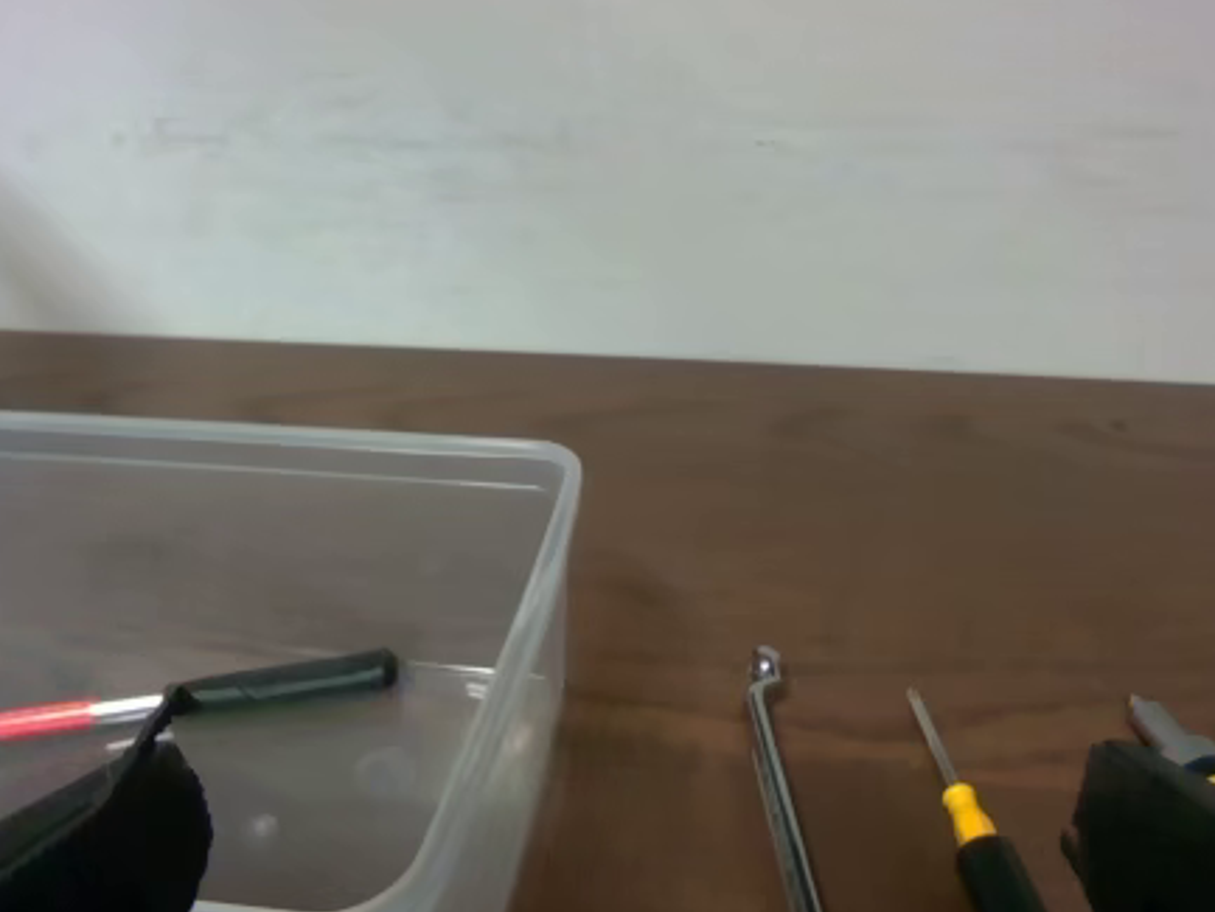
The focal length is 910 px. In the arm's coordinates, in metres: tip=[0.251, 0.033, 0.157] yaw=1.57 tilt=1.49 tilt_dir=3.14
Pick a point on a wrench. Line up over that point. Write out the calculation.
Wrench: at (784, 798)
Going straight down, the gripper lands: below the image
Gap right in the image ~ 0.045 m
Gap up in the image ~ 0.150 m
Image right, in the arm's axes = (cos(yaw), sin(yaw)) = (cos(1.57), sin(1.57)) = (0.001, 1.000)
Image up, in the arm's axes = (-sin(yaw), cos(yaw)) = (-1.000, 0.001)
Move = gap right * image right + gap up * image up = 0.045 * (0.001, 1.000) + 0.150 * (-1.000, 0.001) = (-0.150, 0.045) m
Goal = tip + move = (0.251, 0.033) + (-0.150, 0.045) = (0.101, 0.078) m
Length of the move = sqrt((-0.150)**2 + 0.045**2) = 0.157 m
Lined up before moving (within 0.02 m)? 0.157 >= 0.02, so no
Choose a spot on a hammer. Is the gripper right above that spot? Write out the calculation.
Hammer: at (110, 716)
Going straight down, the gripper lands: below the image
Gap right in the image ~ -0.199 m
Gap up in the image ~ 0.185 m
Image right, in the arm's axes = (cos(yaw), sin(yaw)) = (cos(1.57), sin(1.57)) = (0.001, 1.000)
Image up, in the arm's axes = (-sin(yaw), cos(yaw)) = (-1.000, 0.001)
Move = gap right * image right + gap up * image up = -0.199 * (0.001, 1.000) + 0.185 * (-1.000, 0.001) = (-0.185, -0.199) m
Goal = tip + move = (0.251, 0.033) + (-0.185, -0.199) = (0.066, -0.166) m
Length of the move = sqrt((-0.185)**2 + (-0.199)**2) = 0.272 m
Lined up (within 0.02 m)? 0.272 >= 0.02, so no
